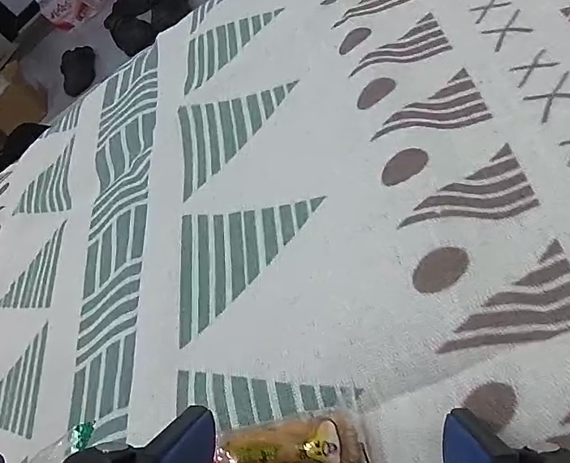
How far back from the lens is the point at (x=271, y=251)? Answer in a sentence.

The distance between the lens and the point at (x=271, y=251) is 23.3 centimeters.

Would you say the point at (x=218, y=227) or the point at (x=524, y=192) is farther from the camera? Answer in a sentence.

Between the point at (x=218, y=227) and the point at (x=524, y=192), the object deeper in the scene is the point at (x=218, y=227).

In terms of distance from the camera, does the point at (x=235, y=378) exceed the point at (x=502, y=237)?

Yep

Please tell me the depth of the point at (x=138, y=396) as seen from the camera. Answer in a sentence.

The point at (x=138, y=396) has a depth from the camera of 23.4 centimeters.

What distance is the point at (x=36, y=396) from the camera at? Answer in a sentence.

The z-distance from the camera to the point at (x=36, y=396) is 28.9 centimeters.

